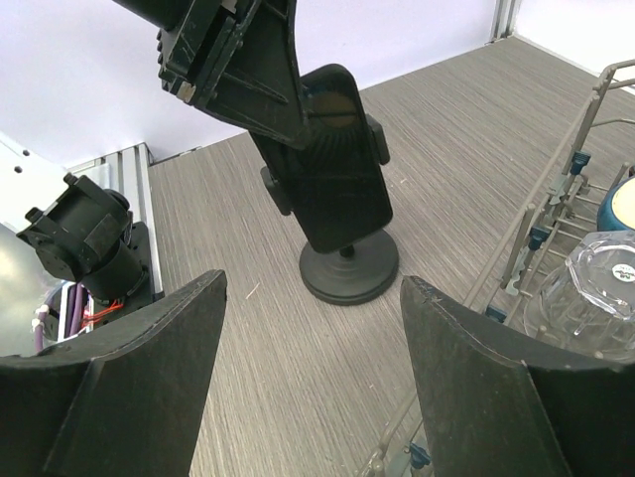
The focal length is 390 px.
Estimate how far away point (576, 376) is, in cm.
4.8
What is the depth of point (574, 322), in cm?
26.1
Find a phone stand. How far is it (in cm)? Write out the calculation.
Position in the image: (349, 273)
Opposite edges: (302, 279), (399, 262)
Apparent size = √((399 − 302)² + (279 − 262)²) = 98 px
True size ≈ 10.6 cm
Distance from the camera = focal length × true size / apparent size = 390 × 10.6 / 98 = 42.2 cm
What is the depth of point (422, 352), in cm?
11.9
